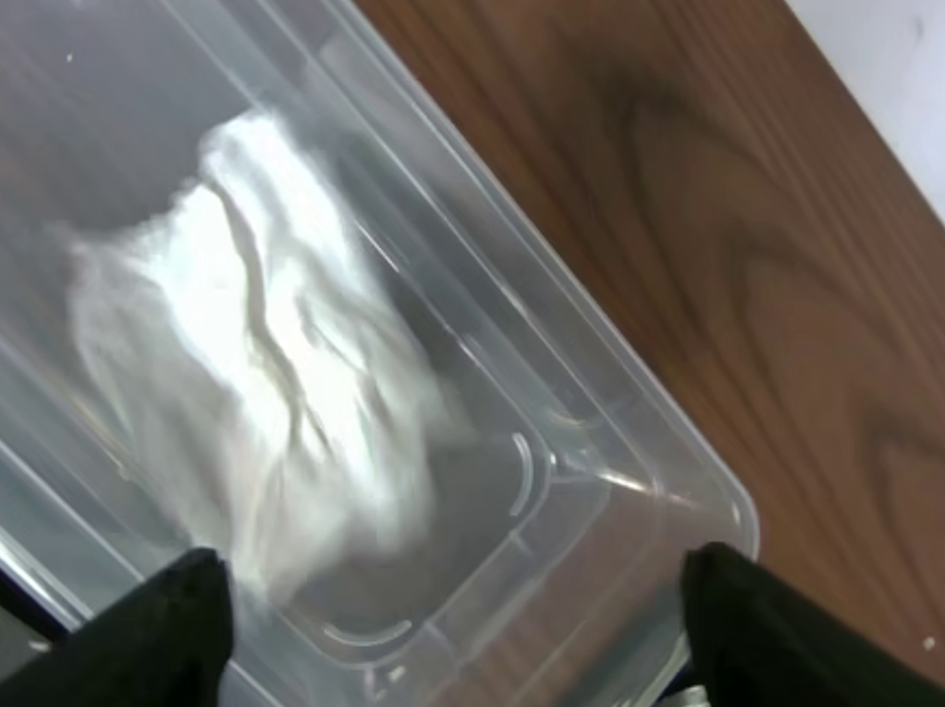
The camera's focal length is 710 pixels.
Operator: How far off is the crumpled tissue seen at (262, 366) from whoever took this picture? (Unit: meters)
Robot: 0.247 meters.
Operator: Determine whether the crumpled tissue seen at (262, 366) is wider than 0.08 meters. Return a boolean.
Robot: True
